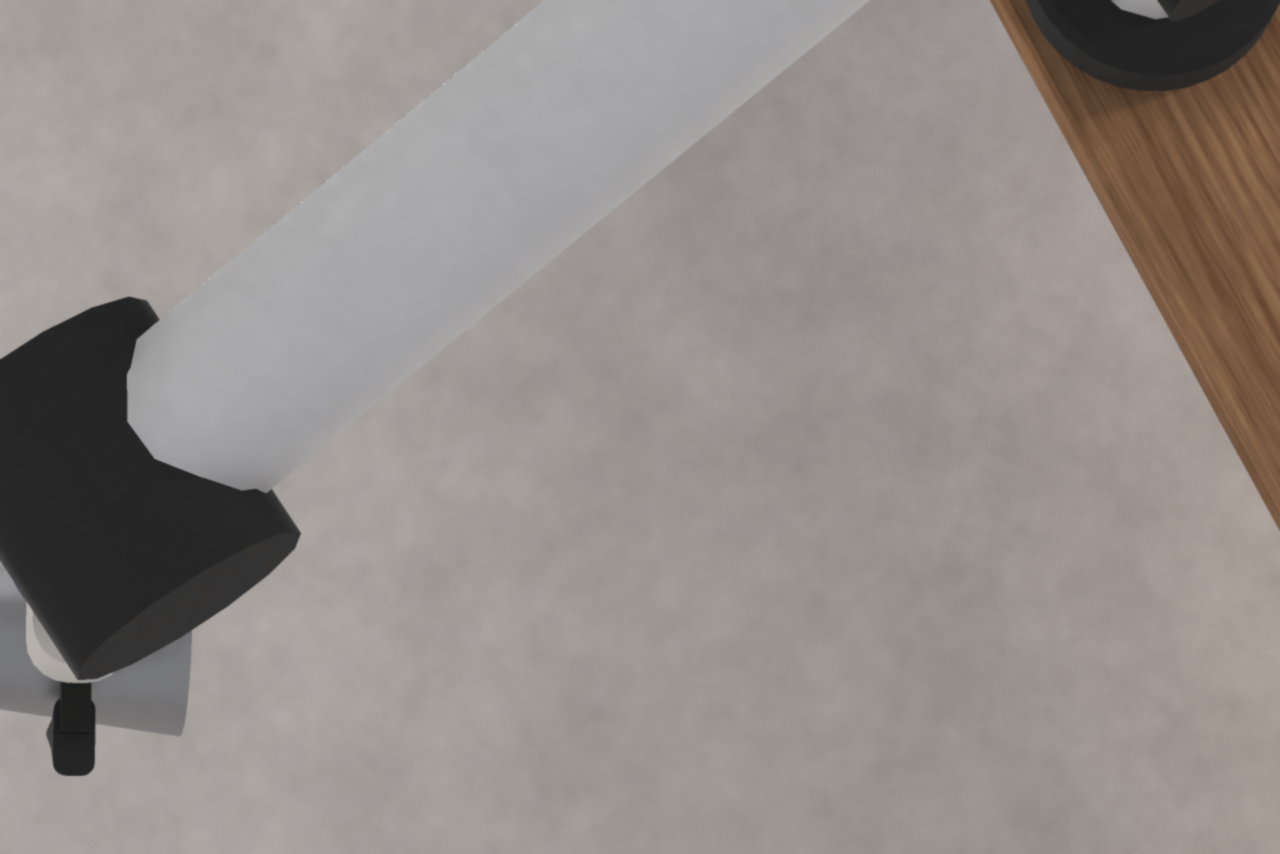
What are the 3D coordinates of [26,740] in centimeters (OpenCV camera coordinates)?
(-35.7, 18.2, 242.7)

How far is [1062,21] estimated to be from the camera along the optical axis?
67.48 inches

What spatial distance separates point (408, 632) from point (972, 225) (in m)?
0.410

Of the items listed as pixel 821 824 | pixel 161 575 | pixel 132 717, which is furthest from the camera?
pixel 821 824

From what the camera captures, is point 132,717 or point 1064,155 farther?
point 1064,155

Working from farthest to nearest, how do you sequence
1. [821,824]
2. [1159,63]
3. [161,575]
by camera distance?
[821,824] → [1159,63] → [161,575]

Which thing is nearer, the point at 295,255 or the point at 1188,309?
the point at 295,255

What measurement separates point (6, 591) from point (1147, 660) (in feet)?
3.332

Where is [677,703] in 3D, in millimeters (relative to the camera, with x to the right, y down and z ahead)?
(22, 161, 2424)

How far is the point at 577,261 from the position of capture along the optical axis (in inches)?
97.16

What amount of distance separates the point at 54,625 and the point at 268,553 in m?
0.072

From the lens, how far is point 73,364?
1.301 meters

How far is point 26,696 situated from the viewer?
1.574 m

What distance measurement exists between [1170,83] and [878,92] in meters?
0.760

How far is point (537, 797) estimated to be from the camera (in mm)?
2417

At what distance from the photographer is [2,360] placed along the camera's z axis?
1.300 m

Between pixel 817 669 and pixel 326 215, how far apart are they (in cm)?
117.2

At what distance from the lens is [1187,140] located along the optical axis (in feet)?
5.708

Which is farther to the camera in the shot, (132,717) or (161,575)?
(132,717)

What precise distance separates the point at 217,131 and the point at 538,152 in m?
1.236

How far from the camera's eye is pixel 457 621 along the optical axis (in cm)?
243.4

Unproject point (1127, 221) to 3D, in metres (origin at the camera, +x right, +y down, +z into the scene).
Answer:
(0.203, -0.086, 1.735)

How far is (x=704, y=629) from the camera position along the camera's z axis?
243.1 cm
